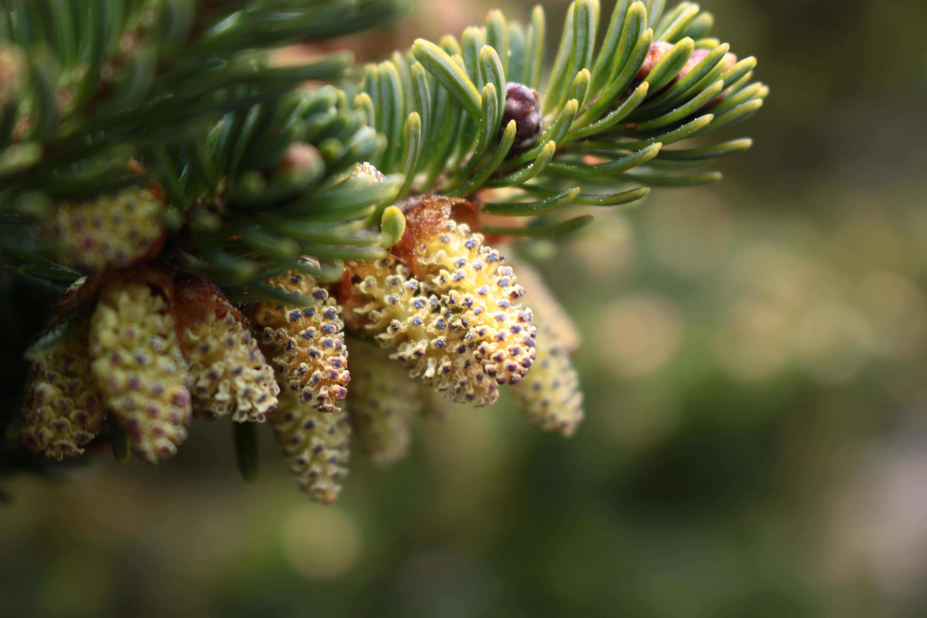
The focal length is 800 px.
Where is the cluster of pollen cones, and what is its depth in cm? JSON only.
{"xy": [294, 346], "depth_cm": 5.9}
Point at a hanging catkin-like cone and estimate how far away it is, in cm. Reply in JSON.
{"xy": [140, 366], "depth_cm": 5.3}
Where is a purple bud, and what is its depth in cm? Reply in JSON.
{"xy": [522, 113], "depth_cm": 6.8}
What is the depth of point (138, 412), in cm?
5.2
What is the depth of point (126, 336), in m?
0.05
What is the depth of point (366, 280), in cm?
6.4
